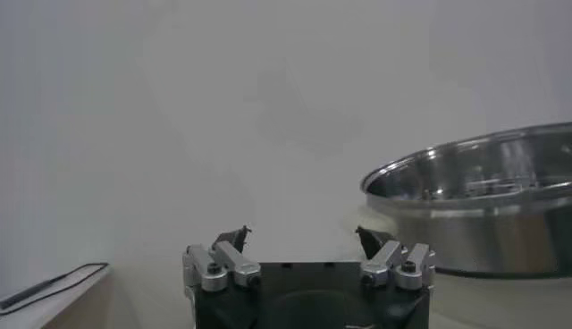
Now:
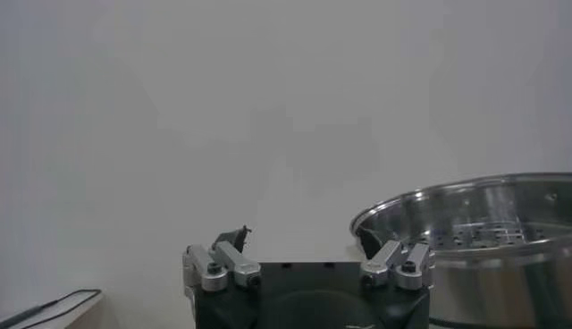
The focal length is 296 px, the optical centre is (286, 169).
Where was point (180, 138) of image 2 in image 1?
[177, 103]
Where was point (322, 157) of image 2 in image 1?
[327, 120]
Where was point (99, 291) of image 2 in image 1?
[106, 265]
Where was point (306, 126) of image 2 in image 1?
[310, 87]
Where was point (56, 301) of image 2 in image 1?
[65, 275]
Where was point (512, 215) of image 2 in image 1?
[528, 170]
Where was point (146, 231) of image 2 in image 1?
[149, 202]
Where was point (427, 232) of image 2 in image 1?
[439, 191]
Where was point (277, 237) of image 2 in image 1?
[283, 204]
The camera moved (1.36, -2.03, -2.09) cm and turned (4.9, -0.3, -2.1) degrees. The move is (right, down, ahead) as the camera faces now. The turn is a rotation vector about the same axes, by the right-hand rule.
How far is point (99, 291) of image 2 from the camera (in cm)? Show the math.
Same point in image 1: (106, 265)
Lens distortion: small
Corrected for the turn = (106, 265) rotated by (-4.9, 0.3, 2.1) degrees = (99, 287)
Shift in y = 287 - 291 = -4 px, too small to triangulate
Estimated depth: about 57.9 cm
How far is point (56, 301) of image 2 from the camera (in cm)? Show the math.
Same point in image 1: (65, 275)
Lens distortion: small
Corrected for the turn = (65, 275) rotated by (-4.9, 0.3, 2.1) degrees = (56, 295)
Shift in y = 295 - 301 = -6 px, too small to triangulate
Estimated depth: about 56.8 cm
